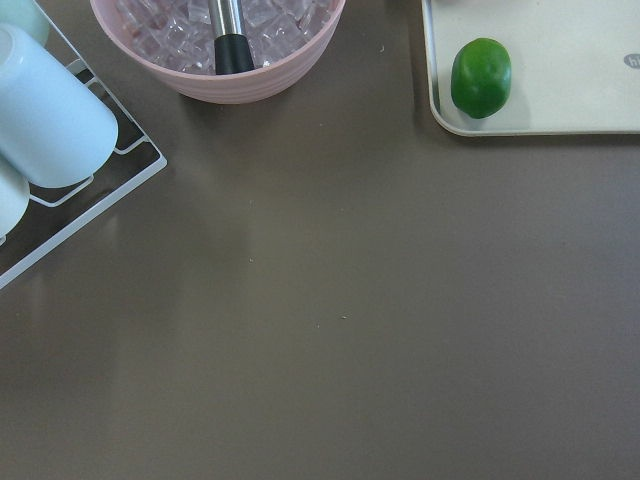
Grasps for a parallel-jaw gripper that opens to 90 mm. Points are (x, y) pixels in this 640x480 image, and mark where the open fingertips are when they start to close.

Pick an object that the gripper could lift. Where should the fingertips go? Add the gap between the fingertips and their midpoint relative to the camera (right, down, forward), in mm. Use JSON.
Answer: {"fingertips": [[436, 84], [513, 86]], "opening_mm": 68, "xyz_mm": [136, -138, 409]}

